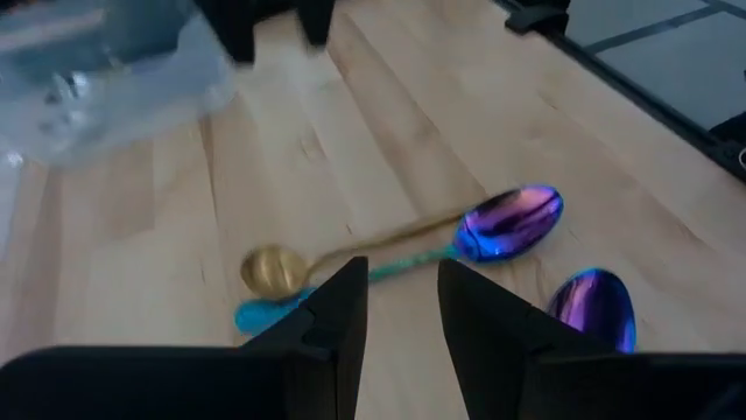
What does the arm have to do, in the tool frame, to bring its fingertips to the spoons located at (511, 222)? right by 6.7 cm, down by 2.3 cm, forward by 10.4 cm
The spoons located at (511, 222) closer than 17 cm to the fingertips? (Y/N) Y
